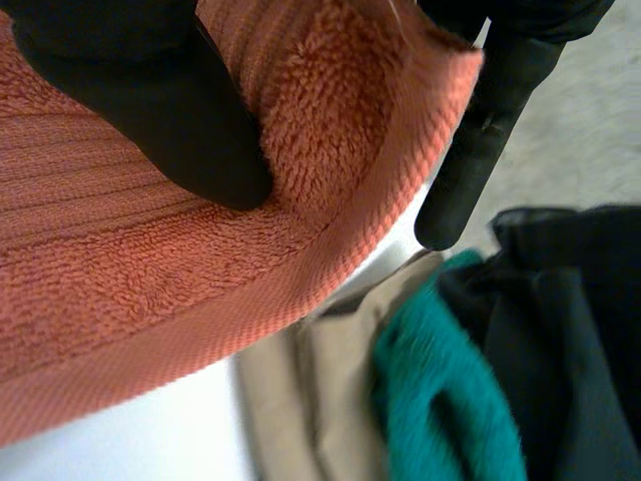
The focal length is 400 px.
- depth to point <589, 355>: 5.7 inches
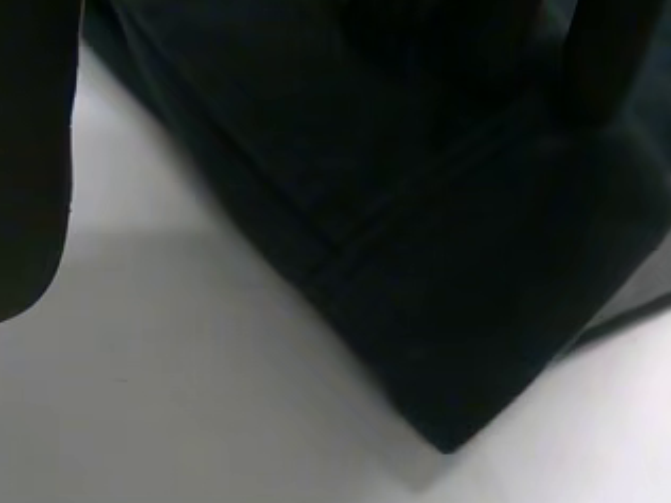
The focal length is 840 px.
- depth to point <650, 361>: 8.5 inches
